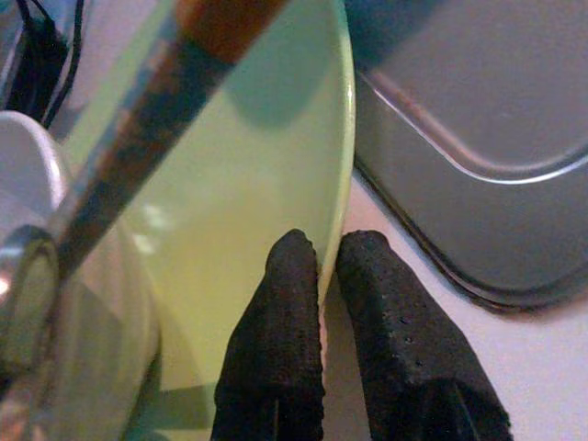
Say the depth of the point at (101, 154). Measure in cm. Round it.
7 centimetres
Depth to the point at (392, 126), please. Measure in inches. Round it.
4 inches
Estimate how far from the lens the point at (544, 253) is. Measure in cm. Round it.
8 centimetres
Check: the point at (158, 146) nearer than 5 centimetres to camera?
no
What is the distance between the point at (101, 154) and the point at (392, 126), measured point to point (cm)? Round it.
7 centimetres
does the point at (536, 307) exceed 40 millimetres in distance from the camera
yes
